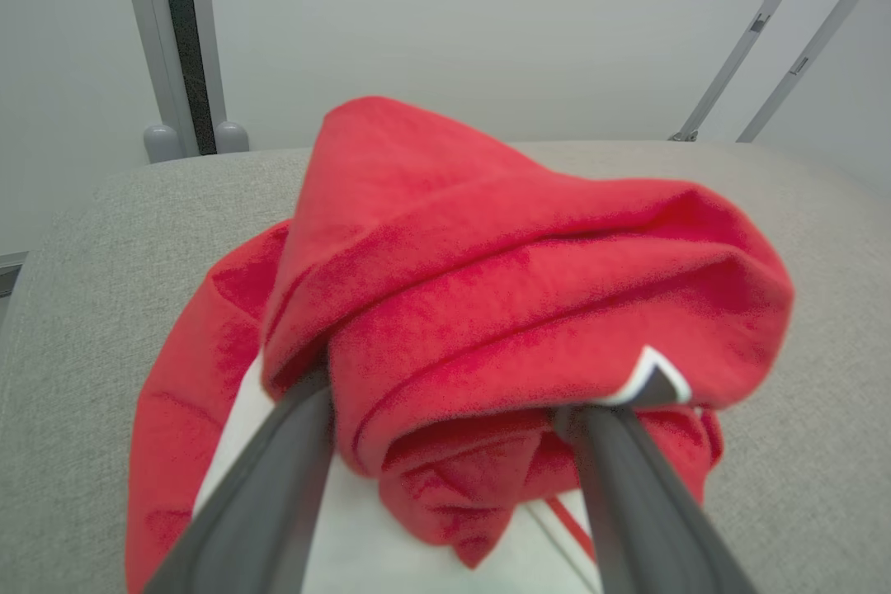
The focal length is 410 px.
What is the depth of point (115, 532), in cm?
13.2
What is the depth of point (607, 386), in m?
0.076
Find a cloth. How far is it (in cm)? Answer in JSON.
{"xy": [487, 277], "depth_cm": 7.9}
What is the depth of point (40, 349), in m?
0.177
